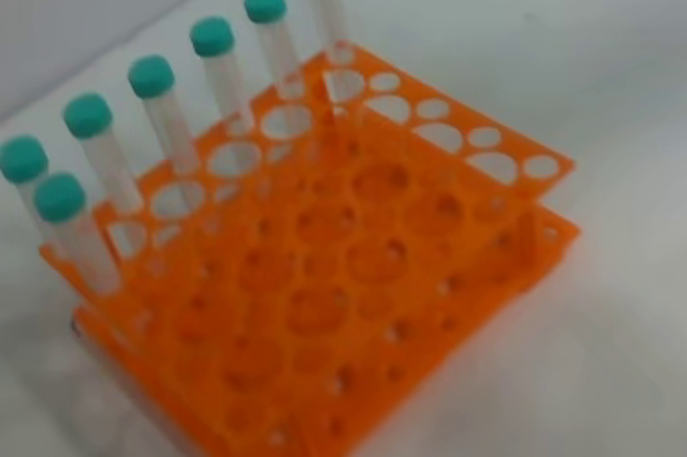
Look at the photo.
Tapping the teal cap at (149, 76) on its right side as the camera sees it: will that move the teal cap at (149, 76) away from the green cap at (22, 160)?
no

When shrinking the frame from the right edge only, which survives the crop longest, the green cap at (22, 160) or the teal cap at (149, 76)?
the green cap

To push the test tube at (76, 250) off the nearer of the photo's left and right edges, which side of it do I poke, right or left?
right

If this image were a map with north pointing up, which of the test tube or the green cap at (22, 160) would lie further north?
the green cap

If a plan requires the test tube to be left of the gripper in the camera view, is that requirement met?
yes

